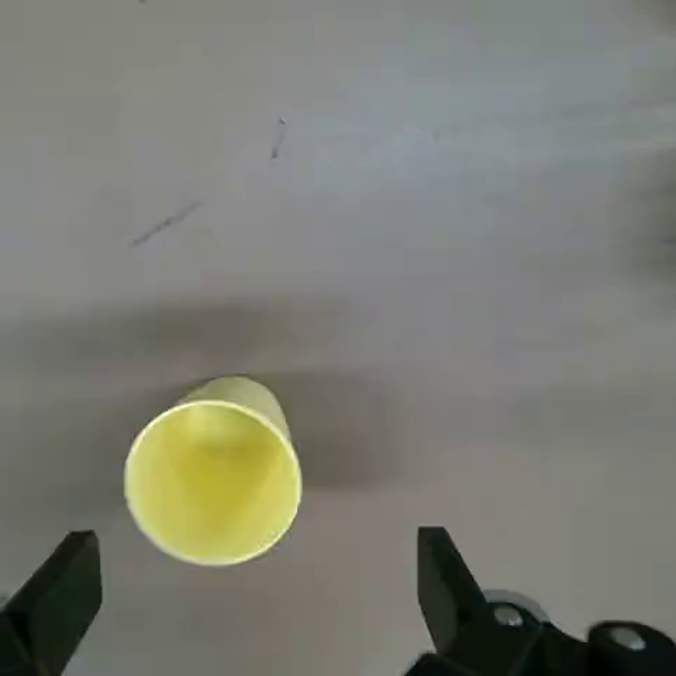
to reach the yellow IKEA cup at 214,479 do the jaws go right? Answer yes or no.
No
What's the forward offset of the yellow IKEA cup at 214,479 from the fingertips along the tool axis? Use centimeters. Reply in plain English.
Counting only the direction the gripper points, the yellow IKEA cup at 214,479 is ahead of the jaw tips by 13.2 cm.
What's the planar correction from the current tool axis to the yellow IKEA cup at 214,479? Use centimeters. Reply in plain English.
To center the yellow IKEA cup at 214,479 on the tool axis, the gripper moves 3.4 cm left and 3.5 cm down.
